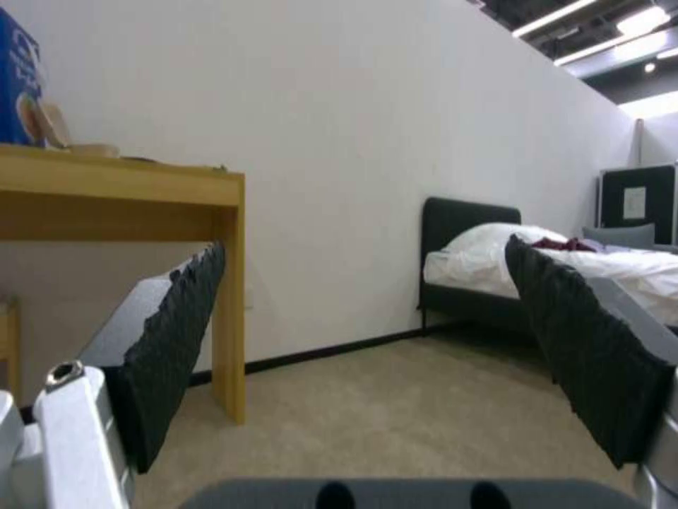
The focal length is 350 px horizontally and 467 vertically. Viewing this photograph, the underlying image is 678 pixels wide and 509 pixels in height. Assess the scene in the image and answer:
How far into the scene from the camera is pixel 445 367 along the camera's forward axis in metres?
2.048

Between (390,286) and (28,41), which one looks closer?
(28,41)

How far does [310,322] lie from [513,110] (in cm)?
252.1

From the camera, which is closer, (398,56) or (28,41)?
(28,41)

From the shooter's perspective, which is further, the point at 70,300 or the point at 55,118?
the point at 70,300

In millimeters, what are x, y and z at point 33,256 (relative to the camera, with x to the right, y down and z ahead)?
(-1227, 13, 1358)

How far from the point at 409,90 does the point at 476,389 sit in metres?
1.579

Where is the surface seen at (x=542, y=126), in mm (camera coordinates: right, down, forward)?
(2077, -979, 3552)

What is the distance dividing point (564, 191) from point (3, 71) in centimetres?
459.5

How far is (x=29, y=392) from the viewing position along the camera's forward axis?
1353 millimetres

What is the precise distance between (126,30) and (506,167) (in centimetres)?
303.4

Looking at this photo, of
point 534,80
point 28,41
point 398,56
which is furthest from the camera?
point 534,80

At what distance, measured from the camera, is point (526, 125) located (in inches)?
133.07

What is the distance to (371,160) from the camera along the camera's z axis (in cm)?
230.1

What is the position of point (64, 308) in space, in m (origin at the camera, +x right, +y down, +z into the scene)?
(-1.152, 0.174, 1.417)

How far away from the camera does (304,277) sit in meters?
2.034

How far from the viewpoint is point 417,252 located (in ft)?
8.451

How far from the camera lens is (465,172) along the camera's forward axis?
287.4cm

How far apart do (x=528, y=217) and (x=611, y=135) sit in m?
2.305

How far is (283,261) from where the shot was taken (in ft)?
6.401

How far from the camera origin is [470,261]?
7.661 ft

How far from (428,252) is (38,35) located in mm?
2346

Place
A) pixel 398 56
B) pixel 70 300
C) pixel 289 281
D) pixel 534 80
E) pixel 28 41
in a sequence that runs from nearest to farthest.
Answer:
pixel 28 41 < pixel 70 300 < pixel 289 281 < pixel 398 56 < pixel 534 80
